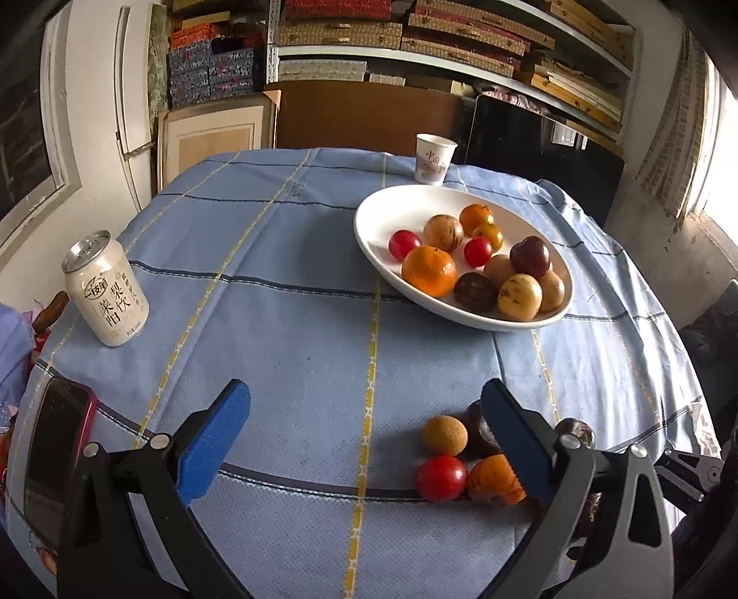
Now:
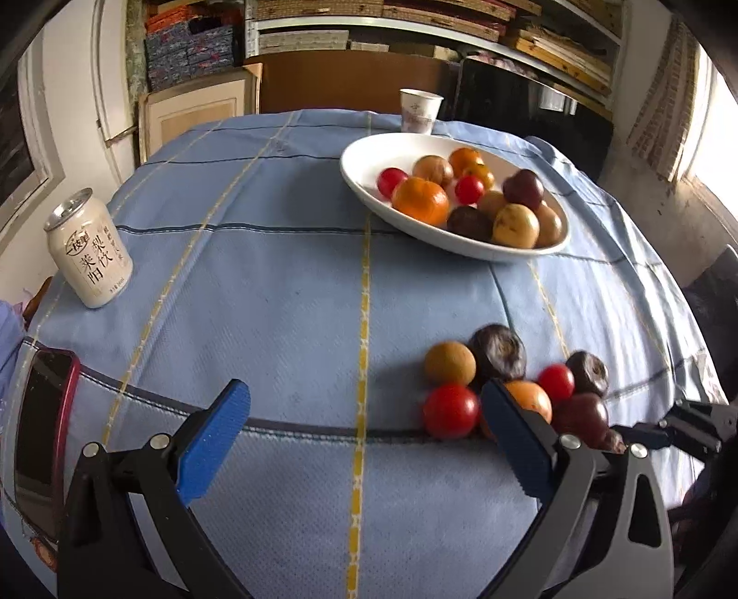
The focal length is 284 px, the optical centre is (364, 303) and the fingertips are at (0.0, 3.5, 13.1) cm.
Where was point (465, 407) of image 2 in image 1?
[454, 475]
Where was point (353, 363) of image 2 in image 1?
[357, 430]
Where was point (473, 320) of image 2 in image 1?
[471, 390]
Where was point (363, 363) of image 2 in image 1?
[366, 430]
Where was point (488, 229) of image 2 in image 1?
[493, 297]
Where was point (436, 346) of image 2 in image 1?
[433, 419]
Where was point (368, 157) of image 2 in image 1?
[381, 213]
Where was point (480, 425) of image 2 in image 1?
[467, 491]
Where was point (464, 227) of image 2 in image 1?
[469, 297]
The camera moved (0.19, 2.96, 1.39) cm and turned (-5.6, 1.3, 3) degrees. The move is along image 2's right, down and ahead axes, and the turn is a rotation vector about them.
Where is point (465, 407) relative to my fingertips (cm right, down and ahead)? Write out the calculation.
Match in image 1: (454, 475)
Lens distortion: too large to triangulate
Depth ≈ 12.4 cm
Right of the camera ≈ 4.9 cm
Down from the camera ≈ 5.0 cm
Offset = (right, down, depth) - fingertips = (4.9, 5.0, 12.4) - (0.0, 3.5, 13.1) = (4.9, 1.5, -0.7) cm
Between the fingers? maybe
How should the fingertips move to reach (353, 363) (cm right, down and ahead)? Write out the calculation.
Match in image 1: (357, 430)
Lens distortion: too large to triangulate
Depth ≈ 16.3 cm
Right of the camera = (x - centre x) * depth / focal length = (353 - 364) * 16.3 / 284 = -0.6 cm
Down from the camera = (y - centre y) * depth / focal length = (363 - 303) * 16.3 / 284 = 3.4 cm
Offset = (right, down, depth) - fingertips = (-0.6, 3.4, 16.3) - (0.0, 3.5, 13.1) = (-0.6, -0.1, 3.2) cm
Between the fingers? no
